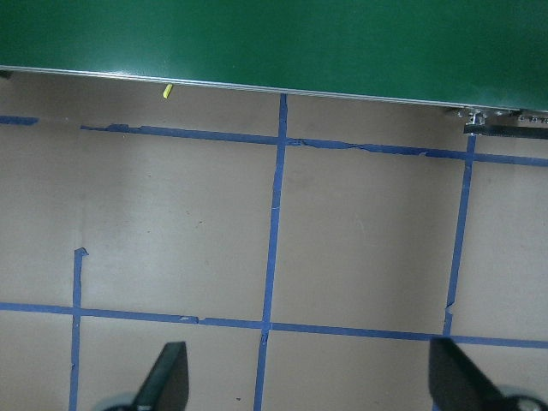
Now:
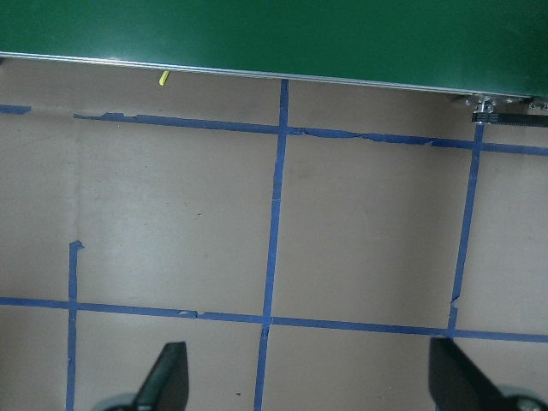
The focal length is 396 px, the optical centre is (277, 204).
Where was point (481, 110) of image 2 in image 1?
[473, 122]
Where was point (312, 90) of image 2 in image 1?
[310, 102]
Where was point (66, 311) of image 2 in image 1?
[70, 316]
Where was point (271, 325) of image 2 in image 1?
[271, 331]
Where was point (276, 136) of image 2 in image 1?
[275, 147]
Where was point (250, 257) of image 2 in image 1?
[250, 264]
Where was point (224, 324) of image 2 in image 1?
[225, 330]
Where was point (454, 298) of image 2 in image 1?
[448, 304]
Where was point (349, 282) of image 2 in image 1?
[347, 288]
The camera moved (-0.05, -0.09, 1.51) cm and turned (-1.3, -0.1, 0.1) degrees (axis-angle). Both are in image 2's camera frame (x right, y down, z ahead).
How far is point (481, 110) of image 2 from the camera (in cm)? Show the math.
Match in image 1: (473, 122)
Lens distortion: small
Corrected for the turn = (473, 122) rotated by (1.3, 0.1, -0.1) degrees = (475, 112)
Disparity in x = 475 − 481 = -6 px, too small to triangulate
Depth by eye ≈ 44.5 cm
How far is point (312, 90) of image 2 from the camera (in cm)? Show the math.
Match in image 1: (310, 102)
Lens distortion: small
Corrected for the turn = (310, 102) rotated by (1.3, 0.1, -0.1) degrees = (311, 92)
Disparity in y = 92 − 90 = 2 px, too small to triangulate
Depth by eye ≈ 47.5 cm
